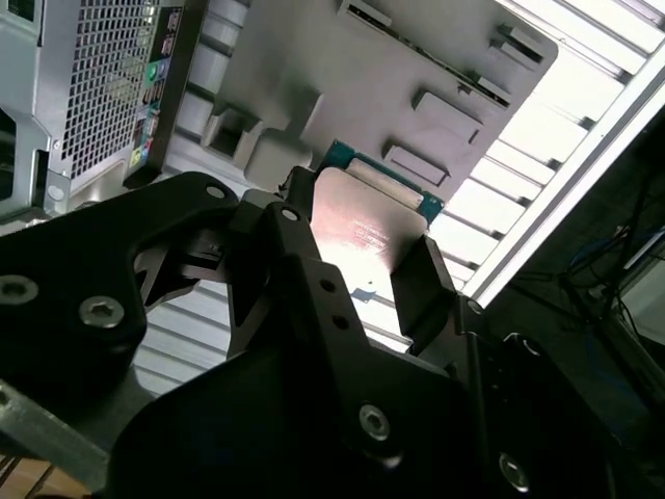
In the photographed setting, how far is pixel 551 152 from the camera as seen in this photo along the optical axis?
1.145ft

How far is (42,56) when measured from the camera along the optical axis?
17.2 centimetres

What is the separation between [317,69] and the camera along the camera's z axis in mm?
319

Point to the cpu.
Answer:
(367, 227)

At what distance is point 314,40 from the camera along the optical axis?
309mm

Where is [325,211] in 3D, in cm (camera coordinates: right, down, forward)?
(-0.2, -1.2, 14.1)

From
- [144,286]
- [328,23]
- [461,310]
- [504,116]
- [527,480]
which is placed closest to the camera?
[527,480]

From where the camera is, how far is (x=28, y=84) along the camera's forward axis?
176 millimetres

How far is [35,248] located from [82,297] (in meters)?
0.013

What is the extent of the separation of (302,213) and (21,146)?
0.594 feet

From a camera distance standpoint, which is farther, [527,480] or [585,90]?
[585,90]

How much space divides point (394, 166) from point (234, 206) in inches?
10.16

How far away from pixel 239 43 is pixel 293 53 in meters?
0.042

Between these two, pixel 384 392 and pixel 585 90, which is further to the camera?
pixel 585 90

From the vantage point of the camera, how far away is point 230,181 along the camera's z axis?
38.1cm

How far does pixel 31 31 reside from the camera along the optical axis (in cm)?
16.6

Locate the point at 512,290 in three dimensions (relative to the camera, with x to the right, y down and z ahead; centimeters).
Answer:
(61.7, 14.6, 139.2)

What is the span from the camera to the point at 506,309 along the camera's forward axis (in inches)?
57.11
